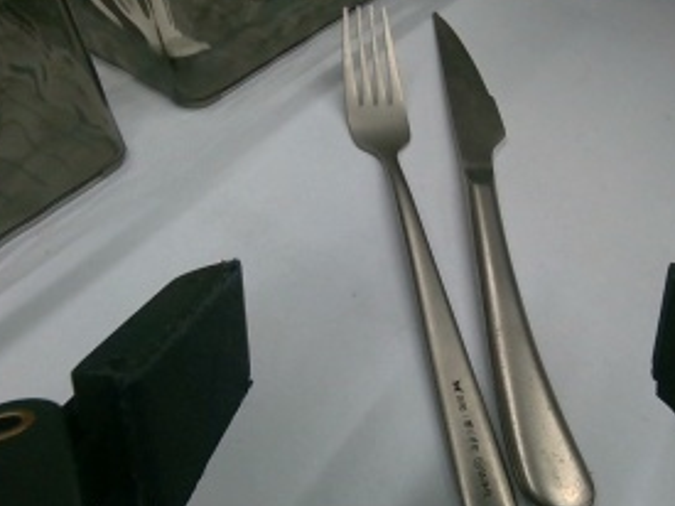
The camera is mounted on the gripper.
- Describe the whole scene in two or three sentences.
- A metal fork and a metal knife lie next to each other on a plain, pale surface, with some lettering on the fork's handle. Two see-through, greyish containers stand in the upper left, and one has something pale with prongs visible in it. Dark gripper parts show at the left and right edges.
- Tell me the distance from the viewpoint to pixel x=553, y=52.
- In this image, the depth of pixel x=553, y=52 is roughly 247 mm.
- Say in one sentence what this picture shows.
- A metal fork and knife lie side by side on a pale surface, with dark gripper fingers at the edges and see-through containers in the upper left.
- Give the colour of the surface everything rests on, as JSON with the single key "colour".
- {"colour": "white"}
- Guess how far pixel x=227, y=143 is from the lens.
- Pixel x=227, y=143 lies at roughly 206 mm from the camera.
- the depth at pixel x=236, y=173?
- Measured from the camera, pixel x=236, y=173 is 196 mm away.
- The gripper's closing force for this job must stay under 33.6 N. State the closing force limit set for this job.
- Under 33.6 N
- What's the camera depth reading for the fork at x=413, y=232?
- From where the picture was taken, the fork at x=413, y=232 is about 173 mm away.
